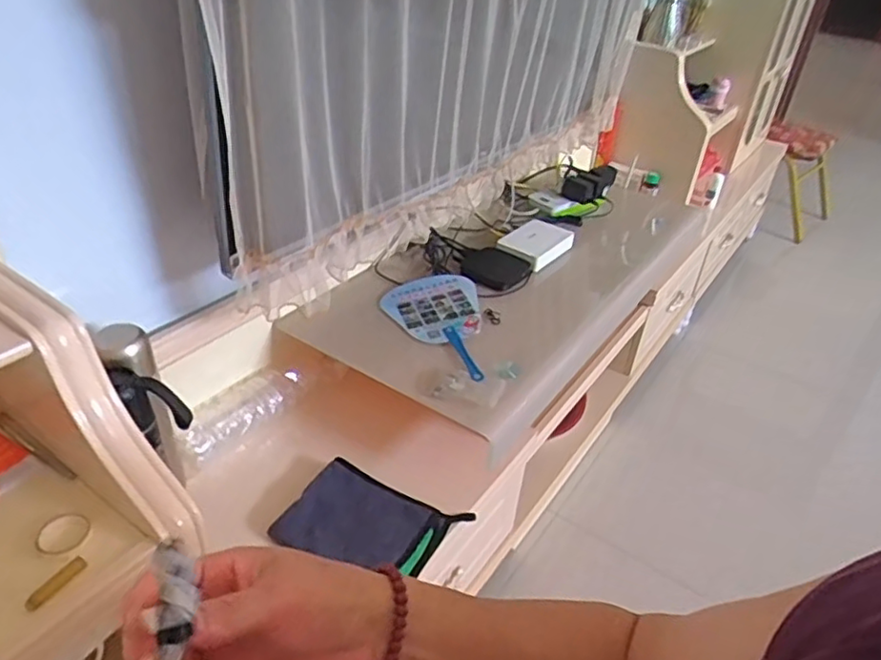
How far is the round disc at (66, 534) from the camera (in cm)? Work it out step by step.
Endpoints: (35, 546), (90, 521)
Physical size ≈ 5.2 cm
Size in pixels = √((90 - 35)² + (546 - 521)²) = 60 px
Focal length ≈ 640 px
Distance from the camera = focal length × physical size / size in pixels = 640 × 5.2 / 60 = 55.5 cm
